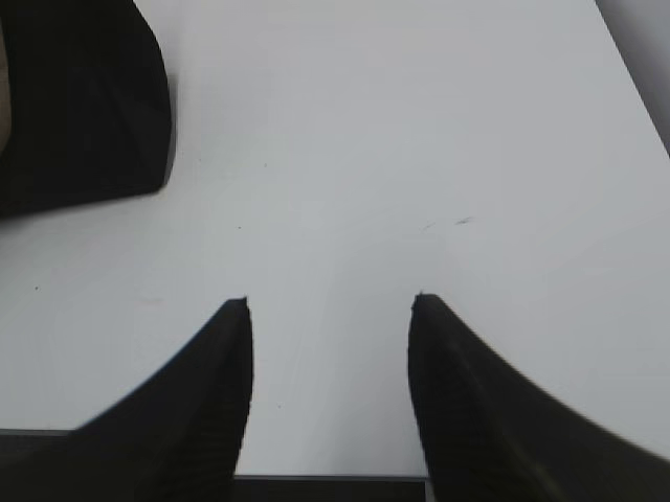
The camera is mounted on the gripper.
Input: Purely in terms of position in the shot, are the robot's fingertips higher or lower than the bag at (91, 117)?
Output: lower
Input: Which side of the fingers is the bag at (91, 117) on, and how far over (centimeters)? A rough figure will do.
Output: left 17 cm
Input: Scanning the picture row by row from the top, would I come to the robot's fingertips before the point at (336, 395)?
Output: yes
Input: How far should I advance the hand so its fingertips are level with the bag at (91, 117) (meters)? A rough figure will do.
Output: about 0.28 m
